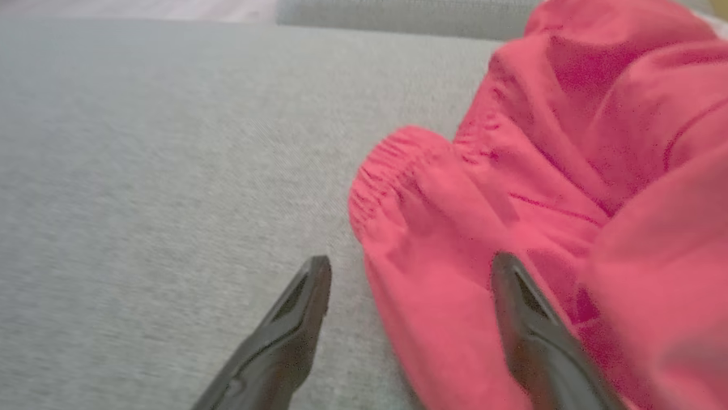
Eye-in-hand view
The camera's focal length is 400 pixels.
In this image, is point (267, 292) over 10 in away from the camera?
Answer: No.
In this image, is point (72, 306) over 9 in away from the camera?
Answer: No.
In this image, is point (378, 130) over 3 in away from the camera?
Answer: Yes.
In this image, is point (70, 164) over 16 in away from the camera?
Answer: No.
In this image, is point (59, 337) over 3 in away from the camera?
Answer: Yes.
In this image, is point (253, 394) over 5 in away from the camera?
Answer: No.
